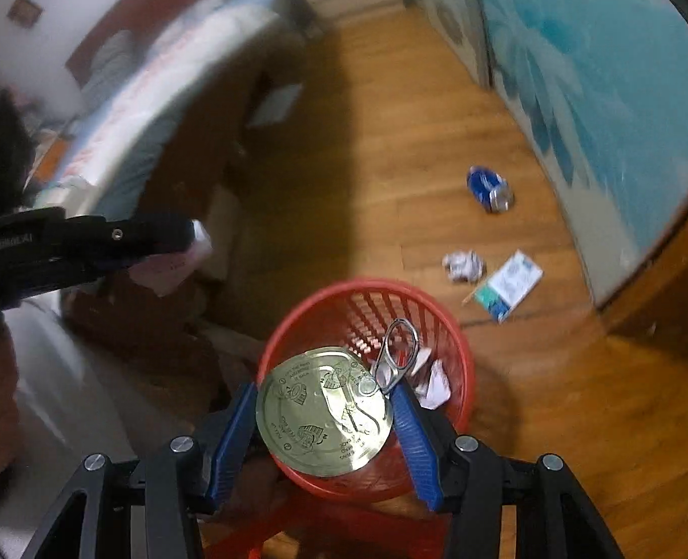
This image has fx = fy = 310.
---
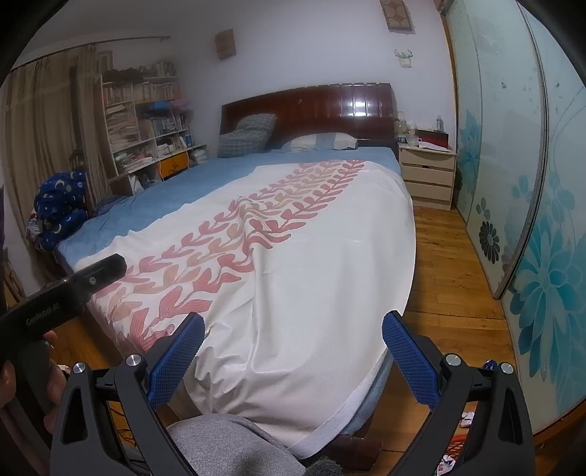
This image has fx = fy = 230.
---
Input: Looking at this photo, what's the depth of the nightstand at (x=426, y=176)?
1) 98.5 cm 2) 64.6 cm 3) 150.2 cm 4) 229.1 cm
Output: 3) 150.2 cm
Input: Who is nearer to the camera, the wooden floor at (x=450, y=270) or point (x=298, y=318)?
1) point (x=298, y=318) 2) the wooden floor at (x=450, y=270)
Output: 1) point (x=298, y=318)
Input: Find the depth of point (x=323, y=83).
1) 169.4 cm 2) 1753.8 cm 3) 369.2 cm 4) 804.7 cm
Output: 1) 169.4 cm
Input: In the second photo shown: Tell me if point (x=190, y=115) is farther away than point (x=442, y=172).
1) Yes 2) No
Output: 1) Yes
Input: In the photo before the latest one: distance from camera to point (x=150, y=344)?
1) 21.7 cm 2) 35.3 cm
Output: 2) 35.3 cm
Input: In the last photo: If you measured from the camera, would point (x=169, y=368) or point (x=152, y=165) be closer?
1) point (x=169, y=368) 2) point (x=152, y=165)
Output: 1) point (x=169, y=368)
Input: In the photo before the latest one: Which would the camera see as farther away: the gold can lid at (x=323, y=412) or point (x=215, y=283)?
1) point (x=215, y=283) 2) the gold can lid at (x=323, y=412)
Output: 1) point (x=215, y=283)
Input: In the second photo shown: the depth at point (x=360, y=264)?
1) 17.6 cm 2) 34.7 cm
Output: 2) 34.7 cm
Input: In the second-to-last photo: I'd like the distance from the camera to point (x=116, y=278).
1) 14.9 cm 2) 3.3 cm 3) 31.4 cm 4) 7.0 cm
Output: 3) 31.4 cm
